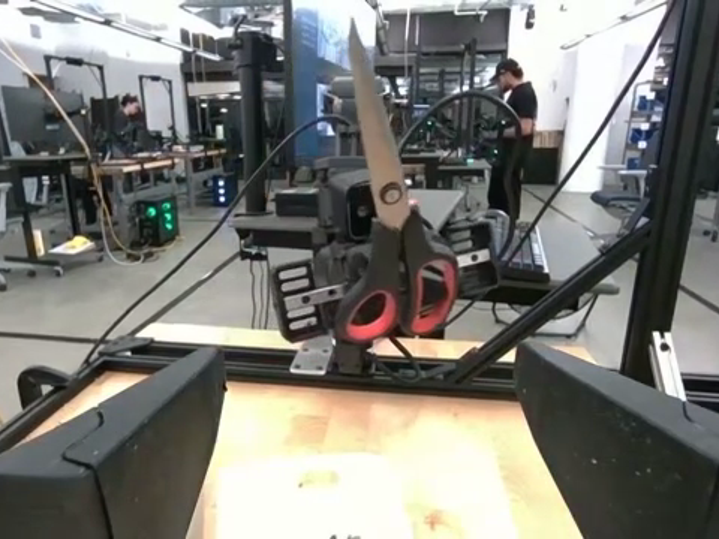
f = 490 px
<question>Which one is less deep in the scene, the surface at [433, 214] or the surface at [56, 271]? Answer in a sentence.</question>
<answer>The nearer one is the surface at [433, 214].</answer>
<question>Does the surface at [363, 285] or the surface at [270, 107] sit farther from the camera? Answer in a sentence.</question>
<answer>The surface at [270, 107] lies farther out.</answer>
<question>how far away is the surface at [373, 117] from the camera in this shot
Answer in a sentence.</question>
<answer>I'd say 8.9in.</answer>
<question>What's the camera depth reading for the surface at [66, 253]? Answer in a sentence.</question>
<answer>It's about 155.1in away.</answer>
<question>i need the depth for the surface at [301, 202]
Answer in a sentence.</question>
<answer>The surface at [301, 202] sits about 42.7in away.</answer>
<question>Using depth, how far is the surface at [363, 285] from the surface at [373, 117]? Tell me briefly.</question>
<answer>Straight line: 3.6in.</answer>
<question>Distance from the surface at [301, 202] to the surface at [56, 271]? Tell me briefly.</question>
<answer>~143.9in</answer>
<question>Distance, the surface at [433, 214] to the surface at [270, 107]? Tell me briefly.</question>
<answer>Somewhere around 17.8in.</answer>
